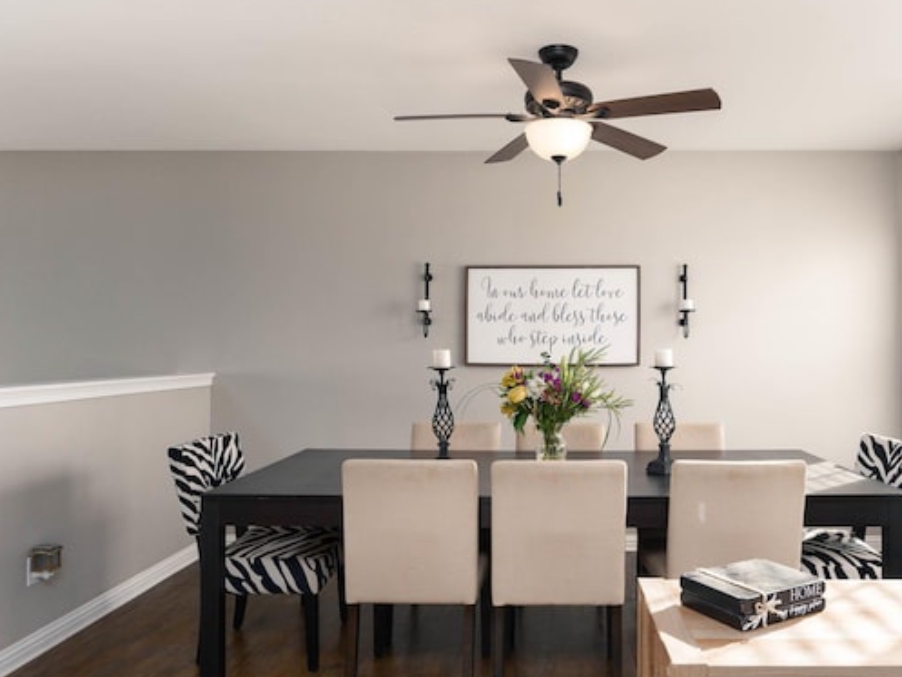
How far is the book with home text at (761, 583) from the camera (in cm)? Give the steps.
Edges: (695, 597), (817, 576)
Actual size ≈ 24.7 cm
Apparent size = sqrt((817 - 695)^2 + (597 - 576)^2) = 124 px
Focal length ≈ 750 px
Distance = focal length * actual size / apparent size = 750 * 24.7 / 124 = 149.4 cm
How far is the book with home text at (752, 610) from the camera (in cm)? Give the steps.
Edges: (681, 604), (825, 601)
Actual size ≈ 27.9 cm
Apparent size = sqrt((825 - 681)^2 + (604 - 601)^2) = 144 px
Distance = focal length * actual size / apparent size = 750 * 27.9 / 144 = 145.3 cm
